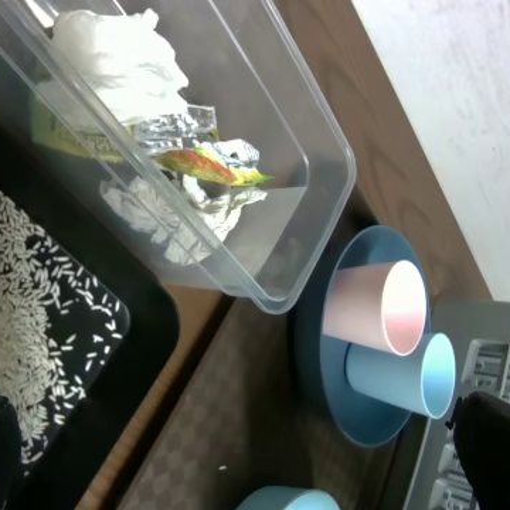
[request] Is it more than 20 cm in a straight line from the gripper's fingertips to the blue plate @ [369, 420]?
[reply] yep
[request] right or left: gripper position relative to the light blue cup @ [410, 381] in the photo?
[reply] left
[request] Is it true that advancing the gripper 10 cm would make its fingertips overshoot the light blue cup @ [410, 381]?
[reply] nope
